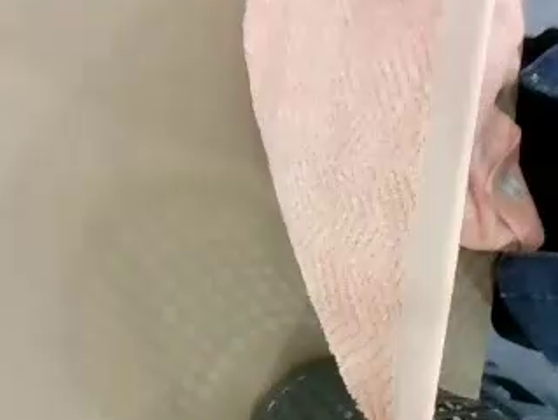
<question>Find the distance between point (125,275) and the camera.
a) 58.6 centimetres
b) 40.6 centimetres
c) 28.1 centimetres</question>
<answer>a</answer>
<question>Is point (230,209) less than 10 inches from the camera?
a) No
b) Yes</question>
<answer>a</answer>
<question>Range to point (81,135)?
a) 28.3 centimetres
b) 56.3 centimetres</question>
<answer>b</answer>
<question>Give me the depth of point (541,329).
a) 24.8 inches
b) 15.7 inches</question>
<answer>a</answer>
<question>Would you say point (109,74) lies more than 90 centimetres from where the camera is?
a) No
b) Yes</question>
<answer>a</answer>
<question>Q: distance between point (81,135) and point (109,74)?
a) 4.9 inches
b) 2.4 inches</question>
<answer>b</answer>
